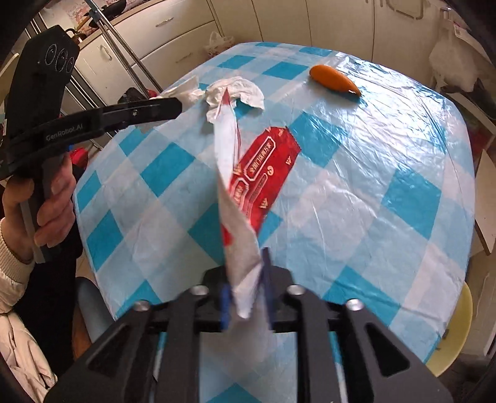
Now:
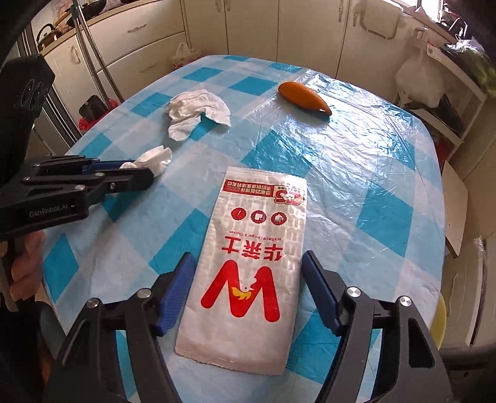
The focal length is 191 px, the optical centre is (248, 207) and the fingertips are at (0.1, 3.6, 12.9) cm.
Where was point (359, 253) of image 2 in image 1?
[383, 231]
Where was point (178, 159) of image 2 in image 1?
[216, 141]
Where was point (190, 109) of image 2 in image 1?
[226, 96]
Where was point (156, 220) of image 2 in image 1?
[196, 194]
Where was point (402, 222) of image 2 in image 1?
[429, 204]
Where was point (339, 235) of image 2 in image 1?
[364, 211]
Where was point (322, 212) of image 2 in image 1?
[348, 188]
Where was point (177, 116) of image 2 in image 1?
[214, 102]
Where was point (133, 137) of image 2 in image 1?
[173, 124]
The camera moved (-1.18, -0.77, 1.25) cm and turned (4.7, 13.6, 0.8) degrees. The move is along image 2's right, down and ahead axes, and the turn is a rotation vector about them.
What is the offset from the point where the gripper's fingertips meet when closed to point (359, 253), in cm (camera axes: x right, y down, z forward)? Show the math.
Match in image 1: (383, 231)
Lens distortion: too large to triangulate
Estimated depth ~ 12.1 cm
Right of the camera ~ 8.3 cm
Down from the camera ~ 3.4 cm
Offset = (right, down, depth) - fingertips = (8.3, 3.4, 12.1) - (0.1, 3.6, 12.9) = (8.2, -0.2, -0.8) cm
Would the fingertips close on that exact spot? no
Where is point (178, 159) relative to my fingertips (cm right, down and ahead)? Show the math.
Match in image 1: (216, 141)
Lens distortion: too large to triangulate
Estimated depth ~ 17.1 cm
Right of the camera ~ -6.7 cm
Down from the camera ~ -4.7 cm
Offset = (right, down, depth) - fingertips = (-6.7, -4.7, 17.1) - (0.1, 3.6, 12.9) = (-6.8, -8.3, 4.2) cm
Would the fingertips close on that exact spot? no
